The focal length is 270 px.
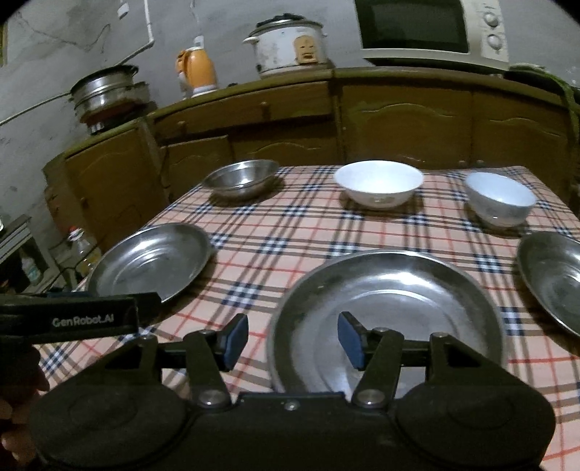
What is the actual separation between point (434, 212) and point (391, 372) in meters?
0.400

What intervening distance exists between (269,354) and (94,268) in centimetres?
33.7

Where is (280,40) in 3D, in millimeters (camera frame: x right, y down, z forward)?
(-36, -714, 693)

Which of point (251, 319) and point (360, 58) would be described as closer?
point (251, 319)

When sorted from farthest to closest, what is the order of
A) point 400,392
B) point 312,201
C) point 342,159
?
1. point 342,159
2. point 312,201
3. point 400,392

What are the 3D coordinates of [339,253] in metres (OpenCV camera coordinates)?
(0.062, -0.001, 0.343)

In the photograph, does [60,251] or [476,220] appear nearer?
[476,220]

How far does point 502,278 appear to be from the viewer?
0.250m

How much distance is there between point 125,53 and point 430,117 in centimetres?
186.4

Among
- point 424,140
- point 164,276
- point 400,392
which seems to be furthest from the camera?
point 424,140

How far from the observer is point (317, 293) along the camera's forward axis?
0.878 feet

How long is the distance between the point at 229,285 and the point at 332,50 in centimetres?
111.8

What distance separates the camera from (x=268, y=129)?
30.45 inches

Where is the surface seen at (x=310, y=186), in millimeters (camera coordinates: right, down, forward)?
(38, -137, 532)

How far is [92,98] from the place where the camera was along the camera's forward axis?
0.760m

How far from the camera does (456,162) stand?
609 millimetres

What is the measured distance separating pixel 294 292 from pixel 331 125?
0.613m

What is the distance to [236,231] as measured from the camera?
432 millimetres

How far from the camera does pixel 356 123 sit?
0.668 metres

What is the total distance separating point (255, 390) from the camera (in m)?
0.205

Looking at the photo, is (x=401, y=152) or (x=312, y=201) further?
(x=401, y=152)

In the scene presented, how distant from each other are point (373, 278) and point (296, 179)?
0.359 m

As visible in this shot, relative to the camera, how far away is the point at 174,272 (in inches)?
14.32
